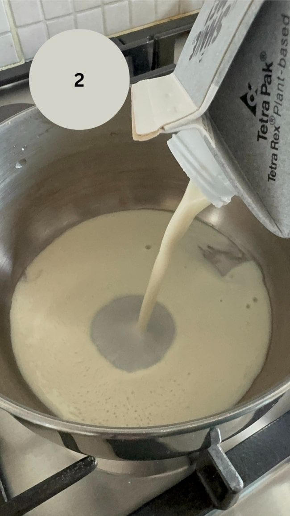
The estimated length of the white plastic spout is 3 centimetres.
The estimated depth of the white plastic spout from the camera is 26 centimetres.
